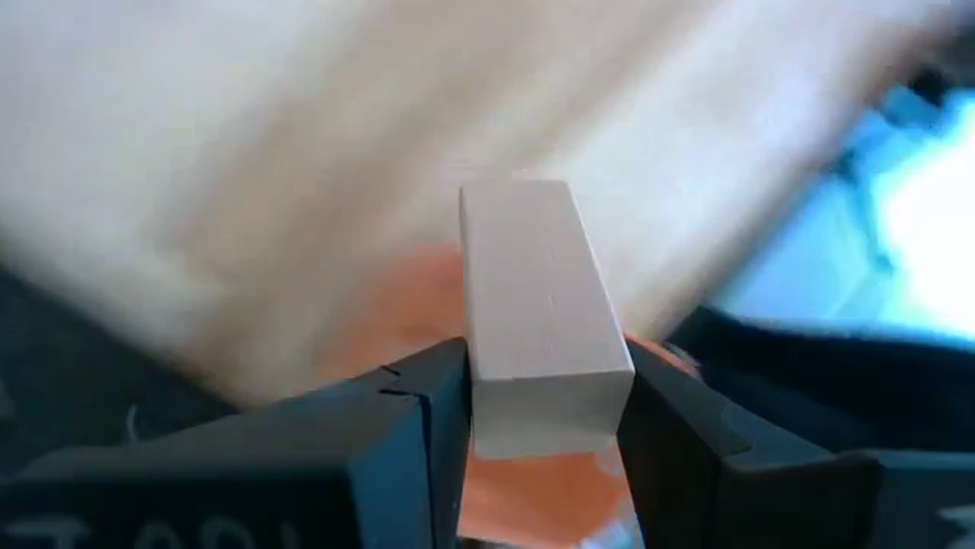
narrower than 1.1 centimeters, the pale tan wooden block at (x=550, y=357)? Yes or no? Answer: No.
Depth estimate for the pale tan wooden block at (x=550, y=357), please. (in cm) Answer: 8.8
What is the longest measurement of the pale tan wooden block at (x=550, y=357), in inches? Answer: 2.6
